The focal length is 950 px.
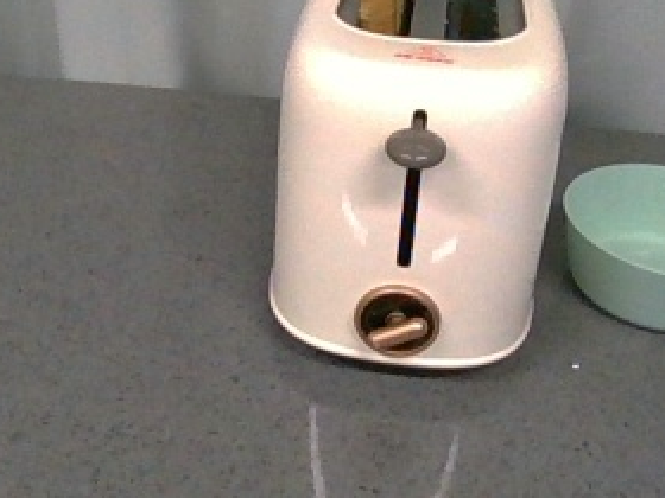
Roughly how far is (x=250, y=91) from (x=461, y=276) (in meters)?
0.383

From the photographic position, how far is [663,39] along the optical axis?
2.266 ft

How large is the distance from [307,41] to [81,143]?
0.318m

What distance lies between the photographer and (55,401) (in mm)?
446

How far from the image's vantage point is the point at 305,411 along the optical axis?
0.449 meters

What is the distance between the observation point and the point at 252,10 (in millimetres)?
722

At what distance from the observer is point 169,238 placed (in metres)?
0.569

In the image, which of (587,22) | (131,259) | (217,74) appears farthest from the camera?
(217,74)

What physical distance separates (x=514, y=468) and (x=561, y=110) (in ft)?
0.519

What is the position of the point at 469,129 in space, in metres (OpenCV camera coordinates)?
(0.054, -0.048, 0.384)

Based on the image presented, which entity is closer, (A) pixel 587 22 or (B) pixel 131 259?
(B) pixel 131 259

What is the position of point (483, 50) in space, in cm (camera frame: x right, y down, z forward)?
(6.3, -8.4, 40.1)

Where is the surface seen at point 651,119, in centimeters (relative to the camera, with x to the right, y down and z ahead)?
(24.1, -9.8, 72.9)

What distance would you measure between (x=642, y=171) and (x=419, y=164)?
266 mm

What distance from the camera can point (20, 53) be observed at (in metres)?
0.772

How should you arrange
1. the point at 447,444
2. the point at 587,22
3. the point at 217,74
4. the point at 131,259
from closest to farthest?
the point at 447,444
the point at 131,259
the point at 587,22
the point at 217,74

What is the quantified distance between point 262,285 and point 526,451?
17.4cm

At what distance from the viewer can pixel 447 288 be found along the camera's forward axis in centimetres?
42.6

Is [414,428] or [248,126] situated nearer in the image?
[414,428]

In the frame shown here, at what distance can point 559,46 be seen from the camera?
1.404 feet

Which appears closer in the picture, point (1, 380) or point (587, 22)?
point (1, 380)

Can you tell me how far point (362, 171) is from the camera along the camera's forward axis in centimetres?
40.1

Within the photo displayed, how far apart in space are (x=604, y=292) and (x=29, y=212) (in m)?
0.347
